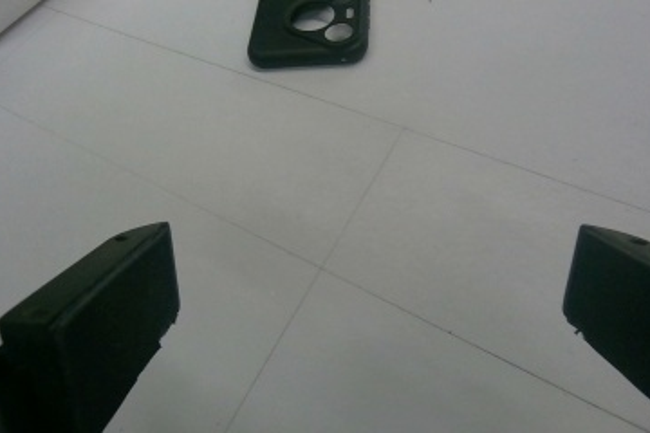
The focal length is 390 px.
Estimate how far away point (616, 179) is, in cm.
18.9
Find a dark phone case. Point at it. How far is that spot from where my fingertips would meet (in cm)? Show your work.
Where the fingertips would meet: at (364, 239), depth ≈ 11.2 cm
Dark phone case: at (284, 47), depth ≈ 24.8 cm
Forward = object depth - fingertip depth = 24.8 - 11.2 = 13.6 cm
Right of the fingertips ≈ -4.0 cm
Down from the fingertips ≈ -11.3 cm
Distance = √(forward² + right² + down²) = √(13.6² + (-4.0)² + (-11.3)²) = 18.1 cm
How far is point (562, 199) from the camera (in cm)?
18.9
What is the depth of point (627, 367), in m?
0.078
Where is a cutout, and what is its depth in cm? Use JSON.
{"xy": [338, 33], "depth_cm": 25.4}
